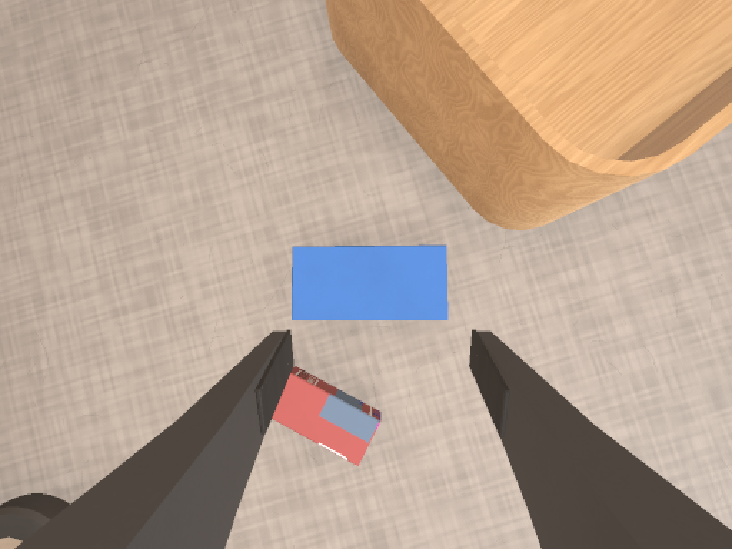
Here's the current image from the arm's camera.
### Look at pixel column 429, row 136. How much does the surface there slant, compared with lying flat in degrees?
90

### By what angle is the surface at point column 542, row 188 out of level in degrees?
90

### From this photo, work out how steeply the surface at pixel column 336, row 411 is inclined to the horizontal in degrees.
0

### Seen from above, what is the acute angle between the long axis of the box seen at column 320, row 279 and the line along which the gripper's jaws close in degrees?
0

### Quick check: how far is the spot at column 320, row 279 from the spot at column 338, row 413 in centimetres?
8.6

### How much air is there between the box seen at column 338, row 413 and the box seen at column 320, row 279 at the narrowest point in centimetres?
3.4

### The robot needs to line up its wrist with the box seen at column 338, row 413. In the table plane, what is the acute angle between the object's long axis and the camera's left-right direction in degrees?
27

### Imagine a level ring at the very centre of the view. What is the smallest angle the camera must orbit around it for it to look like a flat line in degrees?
85

